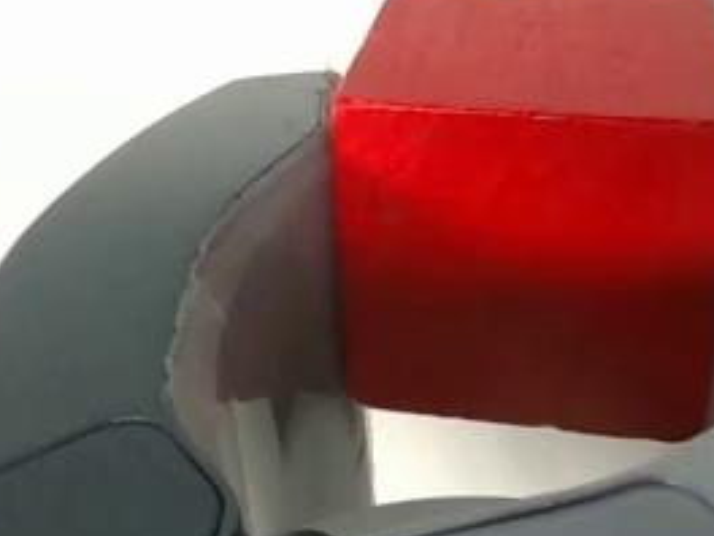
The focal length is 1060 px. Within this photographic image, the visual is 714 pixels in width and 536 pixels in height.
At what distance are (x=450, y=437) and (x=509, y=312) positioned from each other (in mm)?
171

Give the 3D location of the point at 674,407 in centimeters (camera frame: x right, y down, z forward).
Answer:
(3.4, 1.5, 11.4)

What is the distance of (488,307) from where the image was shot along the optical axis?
111 millimetres

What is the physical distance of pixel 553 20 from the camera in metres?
0.120

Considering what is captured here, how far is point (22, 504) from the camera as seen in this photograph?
0.073 m

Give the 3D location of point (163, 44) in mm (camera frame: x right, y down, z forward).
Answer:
(-44, -51, 237)

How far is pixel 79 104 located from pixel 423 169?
0.164m

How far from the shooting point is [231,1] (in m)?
0.229

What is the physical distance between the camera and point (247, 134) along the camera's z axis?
0.107m

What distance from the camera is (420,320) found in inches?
4.48

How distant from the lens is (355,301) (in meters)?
0.115

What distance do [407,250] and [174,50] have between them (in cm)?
14.4

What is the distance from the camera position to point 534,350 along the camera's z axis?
4.44 inches

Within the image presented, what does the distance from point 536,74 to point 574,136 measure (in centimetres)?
1.1

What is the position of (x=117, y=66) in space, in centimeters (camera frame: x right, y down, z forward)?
(-5.6, -4.7, 24.2)

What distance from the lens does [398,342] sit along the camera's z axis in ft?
0.381

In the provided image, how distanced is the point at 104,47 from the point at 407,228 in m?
0.154
